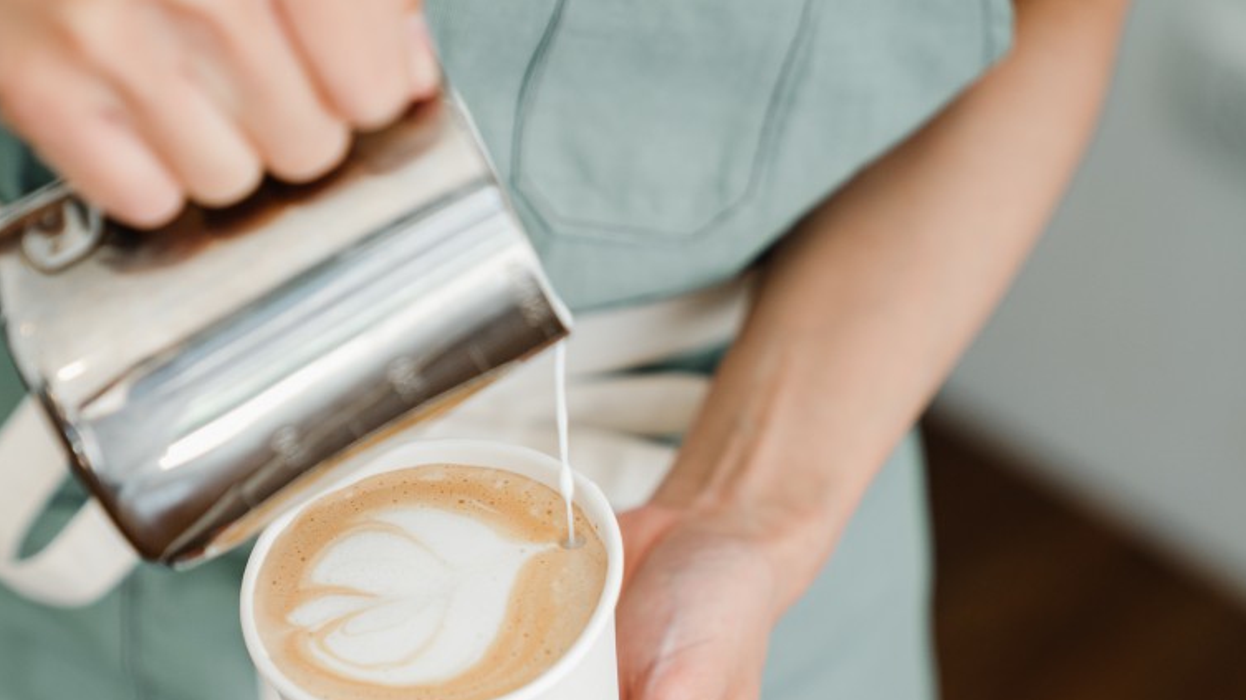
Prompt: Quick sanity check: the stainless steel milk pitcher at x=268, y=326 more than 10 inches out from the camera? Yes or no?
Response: yes

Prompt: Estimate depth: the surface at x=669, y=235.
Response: 67.5 centimetres.

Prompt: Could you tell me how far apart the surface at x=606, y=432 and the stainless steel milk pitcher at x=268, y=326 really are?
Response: Looks like 19.8 centimetres.

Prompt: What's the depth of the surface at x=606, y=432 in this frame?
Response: Depth: 71.7 centimetres.

